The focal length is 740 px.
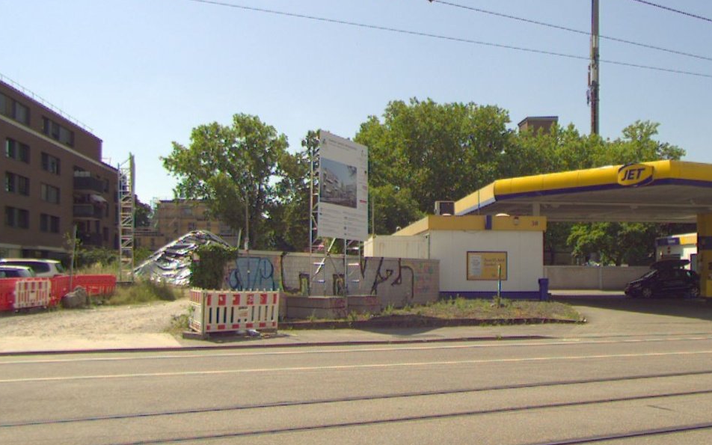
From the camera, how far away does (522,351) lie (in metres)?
13.4

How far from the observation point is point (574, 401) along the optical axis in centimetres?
825

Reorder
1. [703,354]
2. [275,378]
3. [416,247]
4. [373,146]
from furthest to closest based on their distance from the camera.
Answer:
[373,146]
[416,247]
[703,354]
[275,378]

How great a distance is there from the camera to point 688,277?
40.6 metres

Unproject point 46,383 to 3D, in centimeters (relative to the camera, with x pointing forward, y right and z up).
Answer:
(956, -395, -198)

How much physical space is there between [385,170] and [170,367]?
60.4 m

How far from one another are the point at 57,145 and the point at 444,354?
7405cm

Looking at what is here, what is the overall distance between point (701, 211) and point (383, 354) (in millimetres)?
36245

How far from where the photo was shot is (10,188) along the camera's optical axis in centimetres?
6711

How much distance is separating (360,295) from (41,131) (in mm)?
60955

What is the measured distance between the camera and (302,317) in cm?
2000

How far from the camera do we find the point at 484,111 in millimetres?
73074

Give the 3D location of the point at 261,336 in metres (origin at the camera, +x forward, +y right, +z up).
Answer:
(16.95, -2.16, -2.52)

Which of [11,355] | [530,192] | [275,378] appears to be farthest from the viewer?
[530,192]

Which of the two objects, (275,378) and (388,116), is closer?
(275,378)

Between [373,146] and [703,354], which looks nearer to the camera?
[703,354]

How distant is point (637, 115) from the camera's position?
76077 mm

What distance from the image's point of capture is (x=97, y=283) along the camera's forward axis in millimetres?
30282

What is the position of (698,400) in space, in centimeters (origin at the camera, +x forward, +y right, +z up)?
(817, 392, -196)

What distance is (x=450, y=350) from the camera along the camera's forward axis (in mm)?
13750

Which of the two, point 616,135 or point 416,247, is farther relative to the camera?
point 616,135

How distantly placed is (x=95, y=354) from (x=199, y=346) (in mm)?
2064

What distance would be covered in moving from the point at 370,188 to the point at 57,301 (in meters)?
35.4
